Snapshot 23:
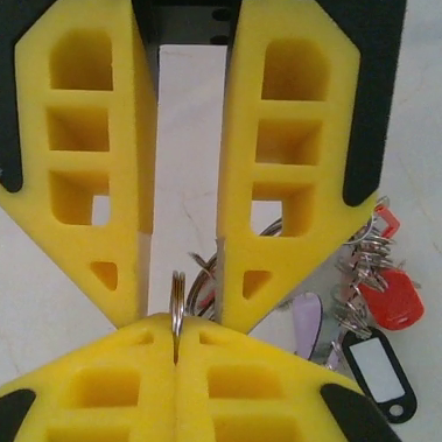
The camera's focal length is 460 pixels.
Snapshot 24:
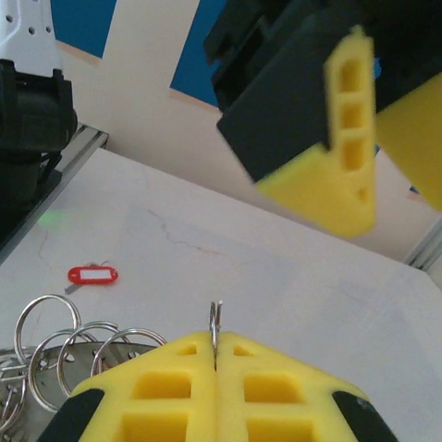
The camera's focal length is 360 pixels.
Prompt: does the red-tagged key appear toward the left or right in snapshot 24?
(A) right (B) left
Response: (B)

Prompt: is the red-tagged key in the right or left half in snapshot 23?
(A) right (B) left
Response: (A)

